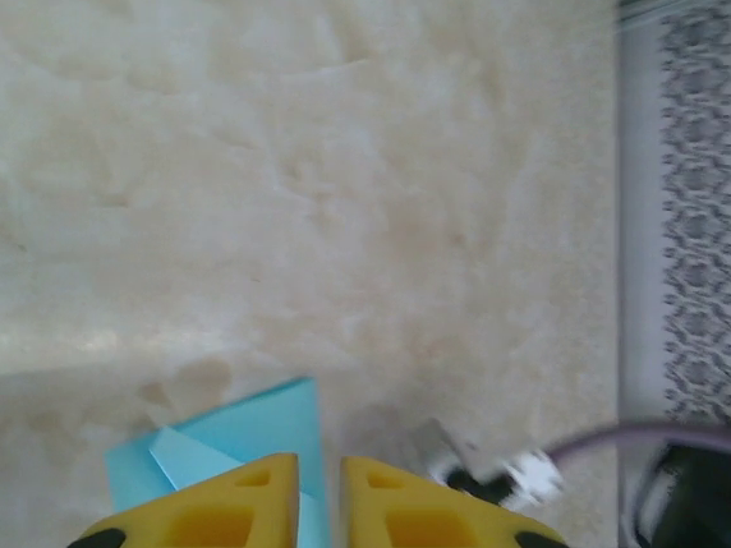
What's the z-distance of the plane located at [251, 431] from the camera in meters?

0.21

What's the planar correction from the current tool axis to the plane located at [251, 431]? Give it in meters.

0.03 to the left, 0.07 down

